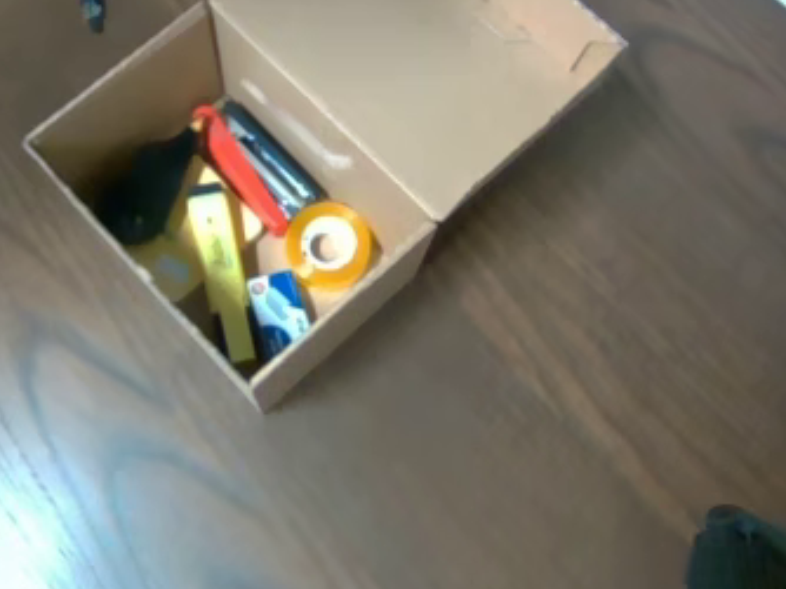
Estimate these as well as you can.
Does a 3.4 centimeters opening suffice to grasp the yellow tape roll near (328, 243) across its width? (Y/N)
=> N
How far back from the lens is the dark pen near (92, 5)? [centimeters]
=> 55.4 centimeters
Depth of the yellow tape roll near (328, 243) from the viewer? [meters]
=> 0.499 meters
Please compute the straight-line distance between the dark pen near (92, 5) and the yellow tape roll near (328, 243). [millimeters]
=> 251 millimeters
